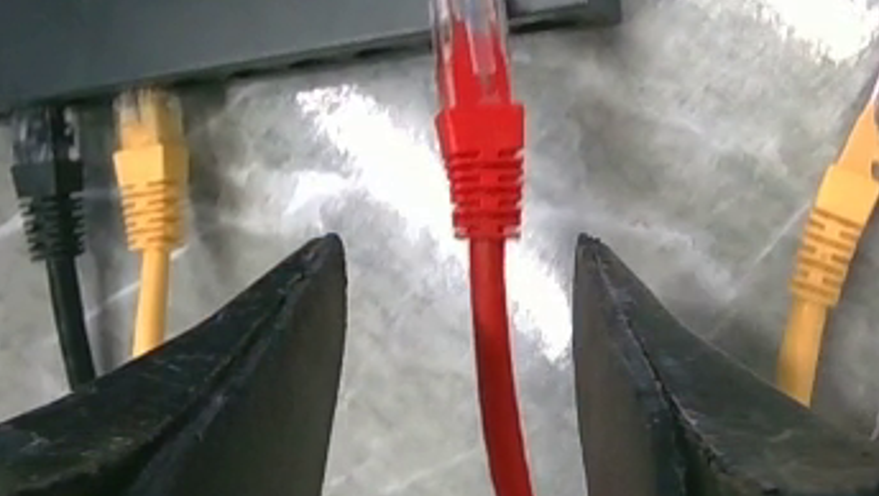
Input: Would the gripper have to move left or right to meet the black plug seen at column 42, row 159?
Output: Left.
Input: How far from the tips of my gripper is the loose yellow plug seen at column 854, row 185?
Output: 2.6 inches.
Input: How far is the black plug seen at column 42, row 159 beyond where the jaws currently end, along the gripper axis?
Output: 2.2 inches.
Input: How much do the fingers need to go left or right to get in line with the red plug seen at column 476, row 83?
Output: Right by 0.1 inches.
Input: How far past the fingertips, in the pointing direction, is the red plug seen at column 476, row 83?
Output: 1.2 inches.
